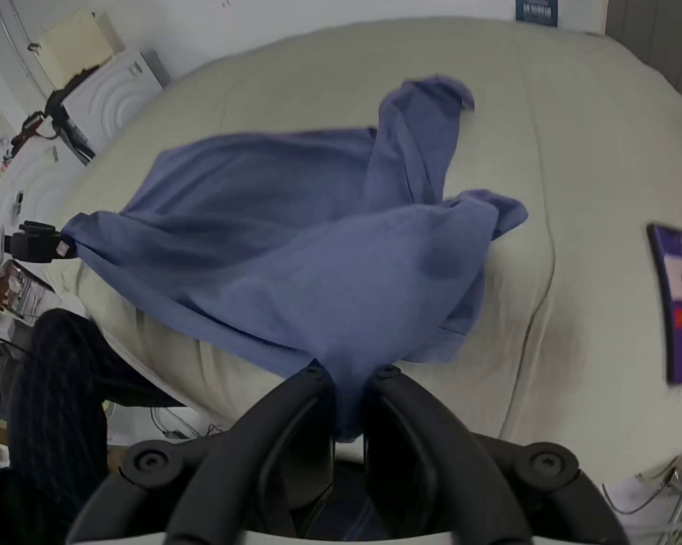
Q1. What distance is the point at (293, 228) from the camera at? Roughly is fine.
A1. approximately 24 cm

Q2. the depth at the point at (428, 412)? Roughly is fine.
A2. approximately 7 cm

Q3. Which is farther out, the point at (546, 155) or the point at (473, 62)?
A3. the point at (473, 62)

Q4. If I'm looking through this camera, how far away is the point at (573, 291)? Roughly is fine.
A4. approximately 16 cm

Q5. depth of the point at (255, 344)
Roughly is fine.
A5. approximately 19 cm

Q6. Tell me the distance from the viewpoint to the point at (457, 112). Roughly is fine.
A6. approximately 26 cm

Q7. Checking: how far is the point at (573, 291) from the point at (473, 62)? Roughly is fine.
A7. approximately 43 cm

